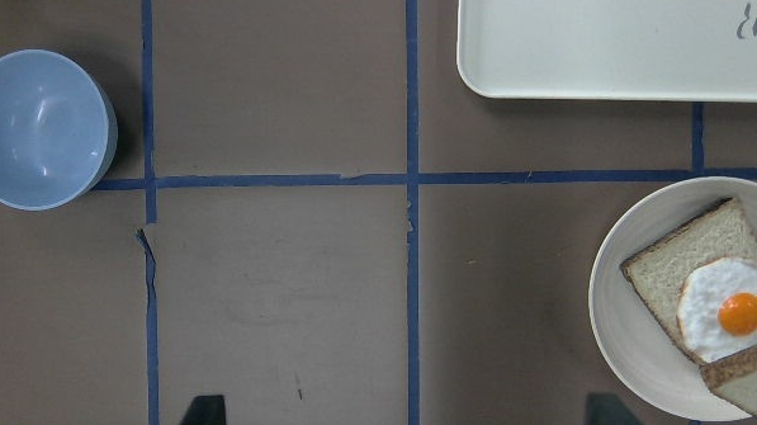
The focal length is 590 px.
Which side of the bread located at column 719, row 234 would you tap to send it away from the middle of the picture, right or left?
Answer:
left
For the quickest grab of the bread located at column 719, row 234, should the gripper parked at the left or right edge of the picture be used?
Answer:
right
